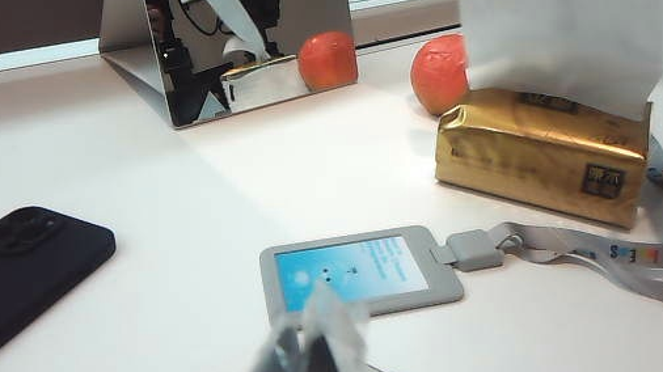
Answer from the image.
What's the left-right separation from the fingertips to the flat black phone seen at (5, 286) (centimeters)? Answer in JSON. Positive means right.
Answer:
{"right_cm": -18.1}
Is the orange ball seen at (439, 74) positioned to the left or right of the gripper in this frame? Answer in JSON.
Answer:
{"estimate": "right"}
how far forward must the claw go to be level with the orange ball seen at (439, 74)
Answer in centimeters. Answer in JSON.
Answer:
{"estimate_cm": 39.7}
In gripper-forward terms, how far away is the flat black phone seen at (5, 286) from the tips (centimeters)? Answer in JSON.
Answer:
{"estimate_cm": 16.9}
